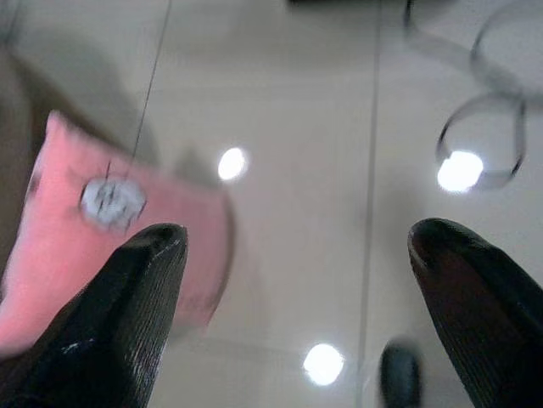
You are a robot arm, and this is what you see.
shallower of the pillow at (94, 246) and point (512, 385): Point (512, 385)
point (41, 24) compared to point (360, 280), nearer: Point (360, 280)
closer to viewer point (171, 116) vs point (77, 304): Point (77, 304)
